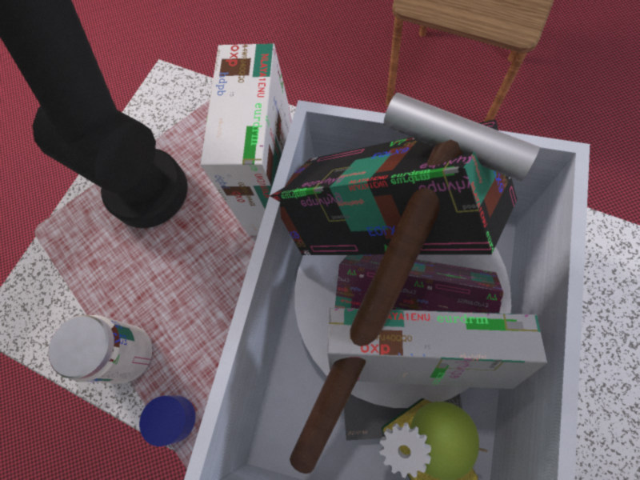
Of the jar seen at (99,350) and the box seen at (443,348), the lower depth value goes to the box.
The point at (333,126) lies at roughly 48.0 centimeters from the camera.
Comparing how far the point at (523,7) and the point at (513,398) are from the camera, the farther is the point at (523,7).
The depth of the cylinder seen at (167,420) is 49.8 centimeters.
The camera is separated from the point at (235,271) by 58.9 centimeters.
The point at (225,268) has a depth from the camera of 59.2 centimeters.
The camera is separated from the point at (94,162) by 45.9 centimeters.
